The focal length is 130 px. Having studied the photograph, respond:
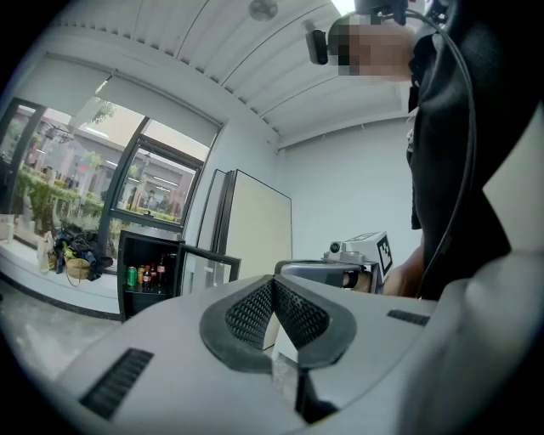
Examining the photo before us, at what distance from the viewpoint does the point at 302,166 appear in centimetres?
179.4

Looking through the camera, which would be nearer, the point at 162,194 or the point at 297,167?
the point at 162,194

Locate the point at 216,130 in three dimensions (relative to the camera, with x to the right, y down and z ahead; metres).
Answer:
(-0.790, -1.189, 1.529)

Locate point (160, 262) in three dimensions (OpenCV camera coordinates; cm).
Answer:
(-77.7, 32.9, 69.0)

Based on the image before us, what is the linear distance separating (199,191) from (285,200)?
41.83 inches

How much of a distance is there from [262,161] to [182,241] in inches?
62.95

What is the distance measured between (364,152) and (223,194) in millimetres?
1667

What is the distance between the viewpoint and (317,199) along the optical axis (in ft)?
5.002

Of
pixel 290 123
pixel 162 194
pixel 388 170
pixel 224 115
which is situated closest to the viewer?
pixel 388 170

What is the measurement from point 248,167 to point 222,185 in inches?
20.36

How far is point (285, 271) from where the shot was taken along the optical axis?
13.7cm

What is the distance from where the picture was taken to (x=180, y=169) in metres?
1.335

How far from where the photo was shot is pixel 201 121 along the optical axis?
4.441 feet

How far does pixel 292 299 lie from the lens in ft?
0.255

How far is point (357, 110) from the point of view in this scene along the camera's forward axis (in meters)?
1.186

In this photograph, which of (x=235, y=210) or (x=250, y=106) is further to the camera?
(x=250, y=106)

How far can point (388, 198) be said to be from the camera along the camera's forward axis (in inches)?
39.48

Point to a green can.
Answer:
(131, 274)
